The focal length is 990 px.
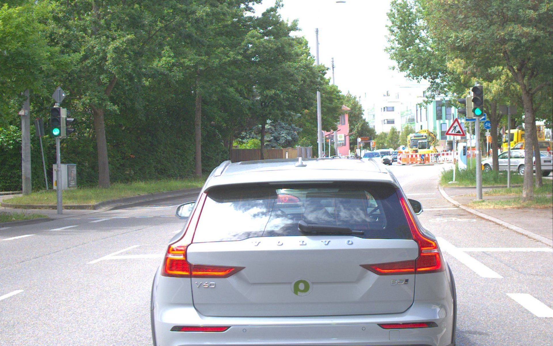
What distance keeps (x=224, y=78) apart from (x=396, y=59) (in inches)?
460

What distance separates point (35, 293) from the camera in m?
11.9

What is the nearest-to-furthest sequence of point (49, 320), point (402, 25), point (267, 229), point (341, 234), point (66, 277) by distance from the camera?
1. point (267, 229)
2. point (341, 234)
3. point (49, 320)
4. point (66, 277)
5. point (402, 25)

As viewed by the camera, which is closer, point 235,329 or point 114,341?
point 235,329

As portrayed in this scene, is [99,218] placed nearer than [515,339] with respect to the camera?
No

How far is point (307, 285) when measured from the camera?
5.37 metres

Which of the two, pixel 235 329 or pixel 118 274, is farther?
pixel 118 274

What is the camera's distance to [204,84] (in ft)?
162

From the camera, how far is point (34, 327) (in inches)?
366

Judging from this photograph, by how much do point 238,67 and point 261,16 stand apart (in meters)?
7.13

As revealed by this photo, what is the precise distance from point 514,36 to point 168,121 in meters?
32.6

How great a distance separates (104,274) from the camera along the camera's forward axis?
13.5m

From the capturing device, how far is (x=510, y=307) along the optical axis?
9822 mm

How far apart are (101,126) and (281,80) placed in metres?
9.01

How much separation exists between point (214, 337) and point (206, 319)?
13 centimetres

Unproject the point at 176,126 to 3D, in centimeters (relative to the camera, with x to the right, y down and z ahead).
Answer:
(-546, -236, 5492)

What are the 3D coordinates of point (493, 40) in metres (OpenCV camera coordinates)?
(5.35, -3.13, 24.12)

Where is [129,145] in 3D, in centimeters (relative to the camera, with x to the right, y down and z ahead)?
(-740, -121, 5044)

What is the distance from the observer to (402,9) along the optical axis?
4129 cm

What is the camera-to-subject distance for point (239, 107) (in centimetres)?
6345

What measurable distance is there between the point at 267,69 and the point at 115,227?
2407 cm

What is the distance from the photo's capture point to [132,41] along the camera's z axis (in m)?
32.8

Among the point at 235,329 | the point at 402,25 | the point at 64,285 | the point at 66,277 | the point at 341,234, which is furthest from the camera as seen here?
the point at 402,25
